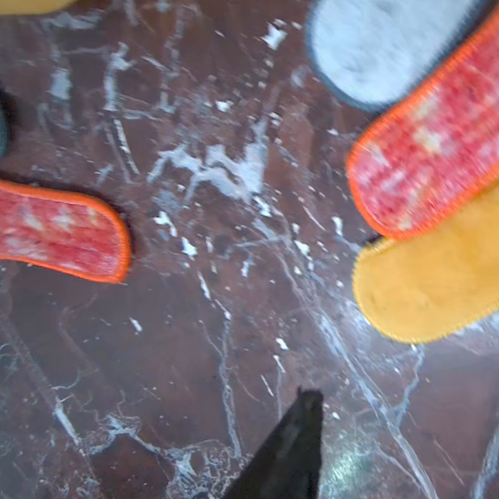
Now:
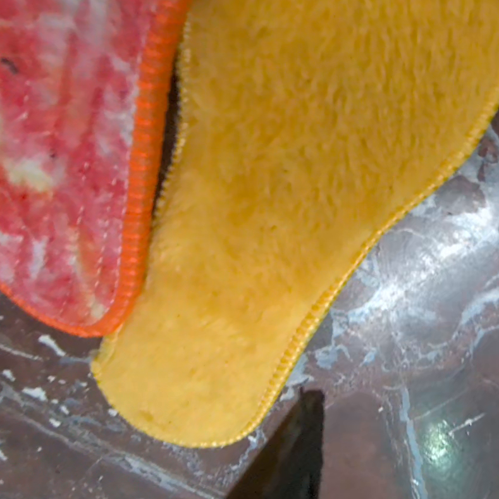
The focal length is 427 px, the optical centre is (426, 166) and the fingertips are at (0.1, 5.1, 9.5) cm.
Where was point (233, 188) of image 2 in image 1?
out of view
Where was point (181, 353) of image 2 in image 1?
[428, 273]
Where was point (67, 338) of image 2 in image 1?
[358, 228]
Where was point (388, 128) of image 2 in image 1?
out of view
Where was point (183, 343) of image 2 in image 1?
[435, 268]
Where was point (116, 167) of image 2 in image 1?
[481, 162]
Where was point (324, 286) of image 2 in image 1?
out of view
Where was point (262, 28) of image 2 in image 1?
out of view
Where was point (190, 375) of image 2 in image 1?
[422, 288]
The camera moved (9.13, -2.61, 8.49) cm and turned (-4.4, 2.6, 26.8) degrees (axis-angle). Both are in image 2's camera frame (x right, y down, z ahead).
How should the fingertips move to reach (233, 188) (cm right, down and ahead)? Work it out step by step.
Same point in image 1: out of view, so can't triangulate
Estimated depth ≈ 11.6 cm
Right of the camera = (x − centre x) × depth / focal length = (233 − 426) × 11.6 / 427 = -5.2 cm
Down from the camera = (y − centre y) × depth / focal length = (188 − 166) × 11.6 / 427 = 0.6 cm
From the fingertips = (right, down, depth) − fingertips = (-5.2, 0.6, 11.6) − (0.1, 5.1, 9.5) = (-5.3, -4.5, 2.1) cm
Between the fingers? no
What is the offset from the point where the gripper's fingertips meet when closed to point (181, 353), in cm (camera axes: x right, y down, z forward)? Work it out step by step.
Same point in image 1: (428, 273)
Lens distortion: small
Corrected for the turn = (428, 273) rotated by (4.4, -2.6, -26.8) degrees = (449, 232)
Shift in x = 449 − 181 = 268 px
Pixels from centre = 449 − 426 = 23 px
Depth = (focal length × move right − pixels from centre × move ahead) / shift = (427 × 9.13 − 23 × 8.49) / 268 = (3898.51 − 195.27) / 268 = 3703.24 / 268 = 13.8 cm
Right of the camera ≈ -7.9 cm
Down from the camera ≈ 5.6 cm
From the fingertips = (right, down, depth) − fingertips = (-7.9, 5.6, 13.8) − (0.1, 5.1, 9.5) = (-8.0, 0.5, 4.3) cm
Between the fingers? no
